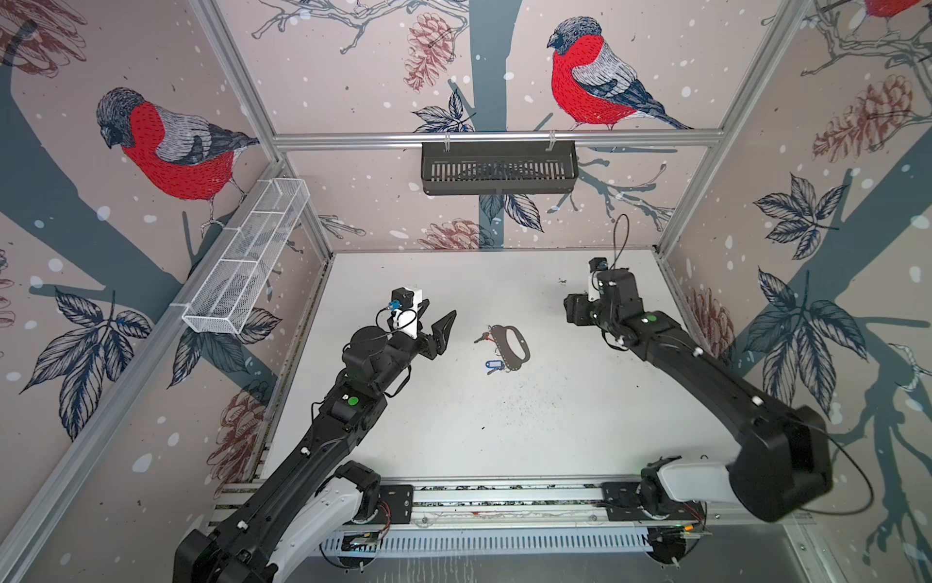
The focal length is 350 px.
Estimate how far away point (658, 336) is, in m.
0.569
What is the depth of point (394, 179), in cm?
109.2
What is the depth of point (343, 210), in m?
1.178
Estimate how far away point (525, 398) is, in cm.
90.3
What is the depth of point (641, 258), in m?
1.232
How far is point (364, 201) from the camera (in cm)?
114.5
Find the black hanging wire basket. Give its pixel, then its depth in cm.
(474, 168), 110.7 cm
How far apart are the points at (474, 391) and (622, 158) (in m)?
0.784
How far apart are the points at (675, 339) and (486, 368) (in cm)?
51.5
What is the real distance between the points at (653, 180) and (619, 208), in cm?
12.8
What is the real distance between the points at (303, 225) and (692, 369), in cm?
114.9
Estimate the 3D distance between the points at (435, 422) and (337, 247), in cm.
75.0
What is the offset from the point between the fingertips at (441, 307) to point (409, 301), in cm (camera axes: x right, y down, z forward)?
-4.2, -1.8, -12.1
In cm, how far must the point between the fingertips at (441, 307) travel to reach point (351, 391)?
23.8
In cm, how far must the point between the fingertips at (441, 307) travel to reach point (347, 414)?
27.1
